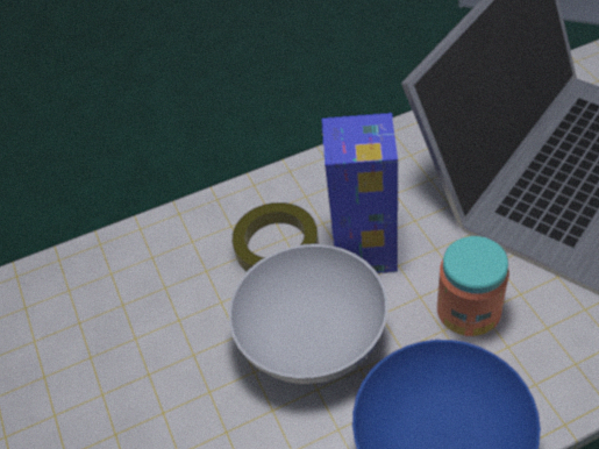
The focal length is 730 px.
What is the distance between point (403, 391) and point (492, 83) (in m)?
0.417

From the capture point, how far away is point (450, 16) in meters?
2.276

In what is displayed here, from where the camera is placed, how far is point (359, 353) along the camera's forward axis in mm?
809

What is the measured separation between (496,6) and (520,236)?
0.292m

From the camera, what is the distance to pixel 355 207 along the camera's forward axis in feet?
2.646

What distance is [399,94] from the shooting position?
2.065 meters

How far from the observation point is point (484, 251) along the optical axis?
2.564 ft

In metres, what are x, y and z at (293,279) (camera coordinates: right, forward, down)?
(-0.007, 0.880, 0.067)

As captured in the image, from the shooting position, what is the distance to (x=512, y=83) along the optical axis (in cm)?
96.2

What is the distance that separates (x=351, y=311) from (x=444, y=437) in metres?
0.189

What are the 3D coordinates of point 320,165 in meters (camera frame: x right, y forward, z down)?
(0.031, 1.035, -0.083)

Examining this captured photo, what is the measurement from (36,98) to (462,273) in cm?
176.7

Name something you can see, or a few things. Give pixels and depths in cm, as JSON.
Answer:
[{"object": "bowl", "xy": [308, 313], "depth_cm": 87.1}, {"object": "laptop", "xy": [554, 144], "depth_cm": 99.7}, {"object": "box", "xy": [363, 187], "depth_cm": 78.3}]

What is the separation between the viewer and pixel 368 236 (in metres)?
0.846

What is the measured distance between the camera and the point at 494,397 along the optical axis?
758 mm
